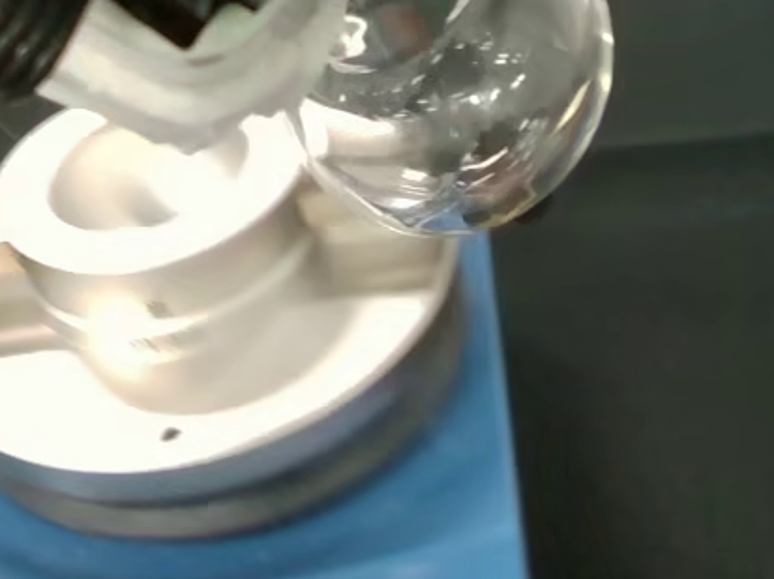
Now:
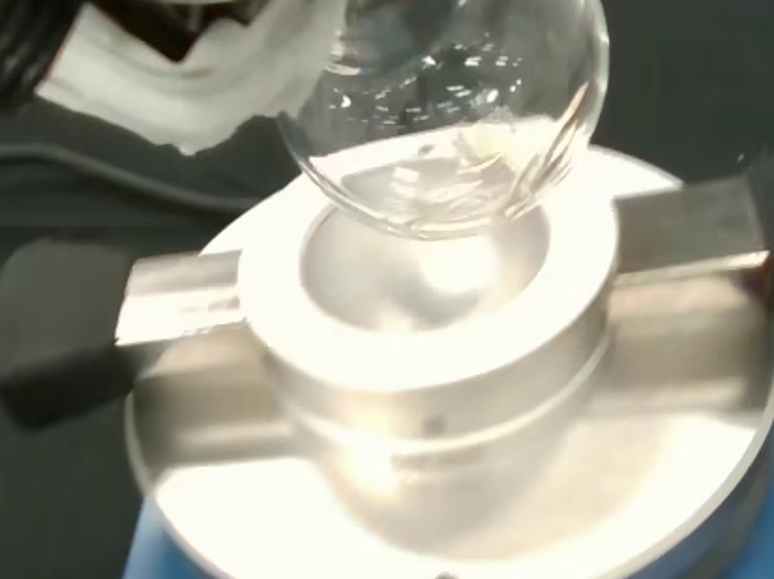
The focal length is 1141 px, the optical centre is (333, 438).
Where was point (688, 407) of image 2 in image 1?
[377, 288]
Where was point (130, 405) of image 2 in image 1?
out of view
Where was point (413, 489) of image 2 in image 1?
[150, 367]
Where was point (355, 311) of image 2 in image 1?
[92, 222]
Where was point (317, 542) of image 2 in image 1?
[68, 413]
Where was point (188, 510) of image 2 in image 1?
out of view
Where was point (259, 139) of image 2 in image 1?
hidden
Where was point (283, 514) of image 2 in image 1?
[41, 395]
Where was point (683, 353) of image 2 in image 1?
[375, 248]
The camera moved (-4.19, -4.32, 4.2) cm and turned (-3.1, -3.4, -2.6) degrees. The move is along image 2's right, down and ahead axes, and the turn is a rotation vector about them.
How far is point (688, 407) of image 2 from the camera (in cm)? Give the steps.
In image 1: (377, 288)
Lens distortion: small
Corrected for the turn = (377, 288) rotated by (3.1, 3.4, 2.6) degrees = (454, 228)
Parallax in x = 454 - 688 = -234 px
Pixels from centre = 454 - 333 = 121 px
Depth = (focal length * move right - pixels from centre * move ahead) / parallax = (1141 * (-4.19) - 121 * 4.2) / (-234) = (-4780.79 - 508.2) / (-234) = -5288.99 / (-234) = 22.6 cm
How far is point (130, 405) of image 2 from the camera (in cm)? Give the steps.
In image 1: out of view, so can't triangulate
Depth: about 25.7 cm
